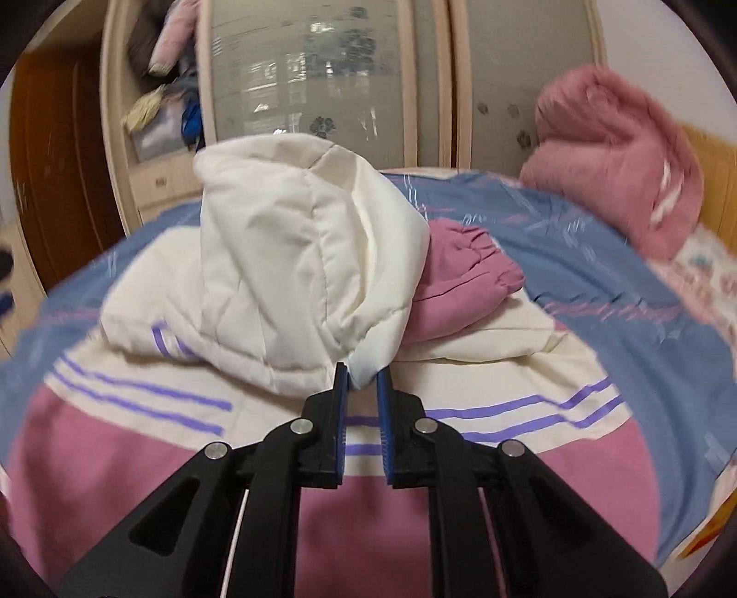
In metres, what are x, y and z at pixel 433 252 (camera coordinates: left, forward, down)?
(-0.055, 0.220, -0.037)

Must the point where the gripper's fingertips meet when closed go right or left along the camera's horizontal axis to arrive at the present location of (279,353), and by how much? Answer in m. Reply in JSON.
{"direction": "left", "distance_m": 0.048}

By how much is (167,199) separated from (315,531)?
1411mm

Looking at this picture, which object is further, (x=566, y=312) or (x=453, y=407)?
(x=566, y=312)

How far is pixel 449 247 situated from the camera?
22.4 cm

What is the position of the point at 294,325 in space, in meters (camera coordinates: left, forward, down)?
(0.037, 0.146, 0.014)

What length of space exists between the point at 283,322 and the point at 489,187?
796 mm

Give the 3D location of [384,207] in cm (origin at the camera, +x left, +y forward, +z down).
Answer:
(-1.2, 16.8, -5.7)

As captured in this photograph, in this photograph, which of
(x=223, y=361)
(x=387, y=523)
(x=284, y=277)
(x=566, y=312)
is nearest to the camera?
(x=387, y=523)

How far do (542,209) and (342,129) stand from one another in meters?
0.74

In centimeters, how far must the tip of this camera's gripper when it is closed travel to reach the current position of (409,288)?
4.9

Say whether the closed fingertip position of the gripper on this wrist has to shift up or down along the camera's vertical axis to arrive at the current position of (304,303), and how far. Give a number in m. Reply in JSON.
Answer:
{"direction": "up", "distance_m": 0.034}

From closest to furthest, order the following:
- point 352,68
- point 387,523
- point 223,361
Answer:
point 387,523, point 223,361, point 352,68

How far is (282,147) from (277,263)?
3.79 inches

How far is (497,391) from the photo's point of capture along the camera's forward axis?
6.56 inches

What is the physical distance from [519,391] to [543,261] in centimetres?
28.2

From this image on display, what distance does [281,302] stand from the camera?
147mm

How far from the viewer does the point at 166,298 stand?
194mm

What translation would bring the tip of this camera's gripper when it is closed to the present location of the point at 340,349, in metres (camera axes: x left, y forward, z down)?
(0.014, 0.014, -0.011)

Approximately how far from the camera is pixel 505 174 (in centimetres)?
101.8

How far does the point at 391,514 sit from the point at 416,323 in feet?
0.39

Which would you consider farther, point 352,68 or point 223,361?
point 352,68

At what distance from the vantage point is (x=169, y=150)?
3.026 feet

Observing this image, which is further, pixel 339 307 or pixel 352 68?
pixel 352 68

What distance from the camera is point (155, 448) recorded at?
0.13 metres

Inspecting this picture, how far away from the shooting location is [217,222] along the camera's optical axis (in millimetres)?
156

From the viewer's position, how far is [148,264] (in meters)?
0.24
